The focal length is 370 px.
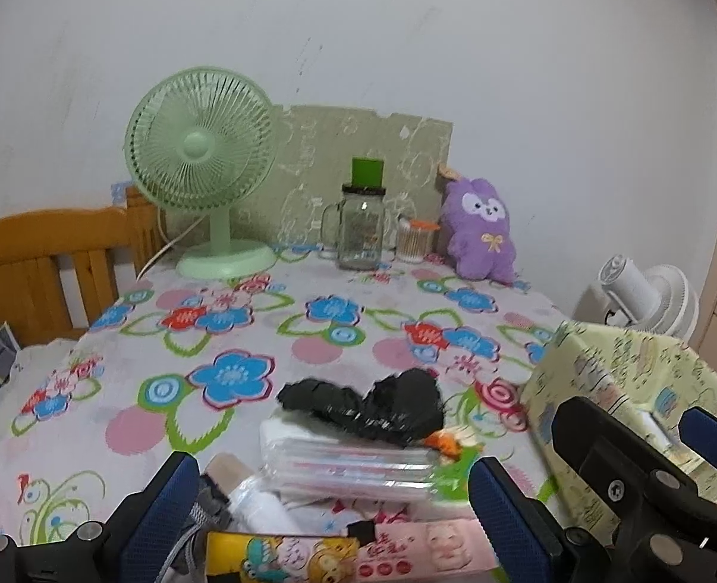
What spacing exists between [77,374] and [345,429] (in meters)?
0.293

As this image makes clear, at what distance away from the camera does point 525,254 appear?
79.7cm

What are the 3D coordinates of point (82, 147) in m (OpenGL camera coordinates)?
(-0.558, 0.334, -0.564)

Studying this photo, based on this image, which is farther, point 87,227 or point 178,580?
point 87,227

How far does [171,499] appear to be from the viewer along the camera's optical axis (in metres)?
0.075

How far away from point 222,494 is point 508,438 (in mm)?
231

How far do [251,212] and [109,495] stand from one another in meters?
0.594

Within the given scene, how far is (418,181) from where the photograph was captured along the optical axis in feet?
2.334

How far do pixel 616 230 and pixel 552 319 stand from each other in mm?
522

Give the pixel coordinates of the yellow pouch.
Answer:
(285, 582)

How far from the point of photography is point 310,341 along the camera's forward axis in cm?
39.1

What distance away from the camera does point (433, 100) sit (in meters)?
0.649

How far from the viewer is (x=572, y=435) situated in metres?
0.087

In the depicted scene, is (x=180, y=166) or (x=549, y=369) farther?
(x=180, y=166)

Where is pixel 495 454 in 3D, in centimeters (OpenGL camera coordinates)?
(11.2, -12.5, -25.6)

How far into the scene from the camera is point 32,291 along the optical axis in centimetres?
62.2

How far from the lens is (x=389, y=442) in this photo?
8.03 inches

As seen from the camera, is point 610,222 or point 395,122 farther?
point 610,222
